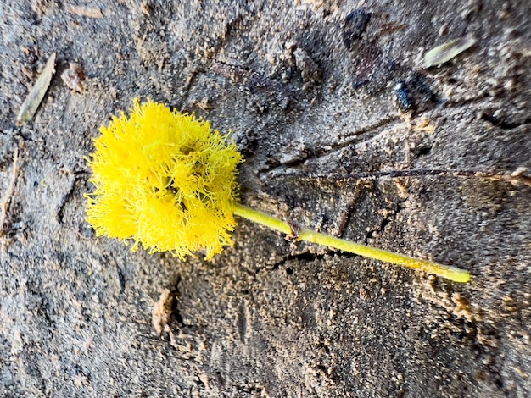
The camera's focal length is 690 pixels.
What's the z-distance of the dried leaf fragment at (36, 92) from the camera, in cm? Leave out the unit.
5.8
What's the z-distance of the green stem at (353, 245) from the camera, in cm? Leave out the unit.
5.1
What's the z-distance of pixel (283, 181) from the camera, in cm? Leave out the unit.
5.4
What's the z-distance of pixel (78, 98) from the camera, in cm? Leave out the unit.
5.7
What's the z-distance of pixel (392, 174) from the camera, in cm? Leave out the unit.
5.2
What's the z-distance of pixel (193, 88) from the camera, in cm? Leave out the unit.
5.6
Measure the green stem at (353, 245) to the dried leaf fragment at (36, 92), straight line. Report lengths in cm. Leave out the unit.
3.0
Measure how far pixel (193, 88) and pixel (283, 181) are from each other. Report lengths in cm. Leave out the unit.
1.1
